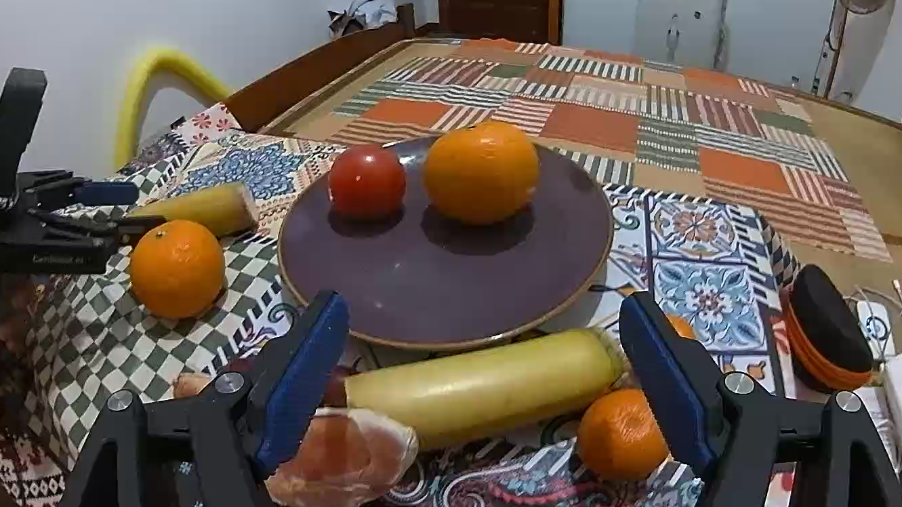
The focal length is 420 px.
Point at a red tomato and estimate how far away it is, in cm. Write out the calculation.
Location: (366, 181)
Edges: (367, 144), (367, 224)
Span in the image = 224 − 144 = 80 px
Real span ≈ 4.9 cm
Distance = focal length × real span ÷ span in the image = 420 × 4.9 ÷ 80 = 25.7 cm
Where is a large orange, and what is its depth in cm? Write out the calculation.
Location: (482, 171)
Edges: (425, 191), (538, 158)
Span in the image = √((538 − 425)² + (191 − 158)²) = 118 px
Real span ≈ 6.7 cm
Distance = focal length × real span ÷ span in the image = 420 × 6.7 ÷ 118 = 23.8 cm
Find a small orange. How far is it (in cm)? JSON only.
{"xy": [623, 434], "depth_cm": 12.4}
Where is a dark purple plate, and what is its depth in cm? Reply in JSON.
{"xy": [426, 278], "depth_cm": 22.0}
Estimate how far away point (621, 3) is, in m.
1.837
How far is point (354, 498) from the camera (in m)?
0.106
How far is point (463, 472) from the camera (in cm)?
13.9
